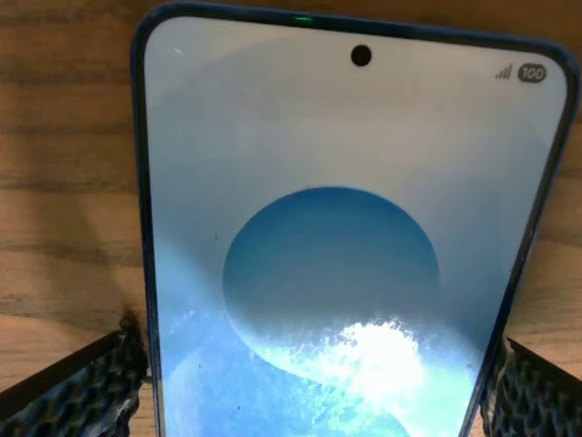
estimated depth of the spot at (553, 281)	0.085 metres
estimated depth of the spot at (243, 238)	0.078 metres
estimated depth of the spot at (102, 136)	0.079 metres
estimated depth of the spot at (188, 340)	0.087 metres
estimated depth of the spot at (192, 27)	0.066 metres
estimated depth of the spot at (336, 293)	0.081 metres
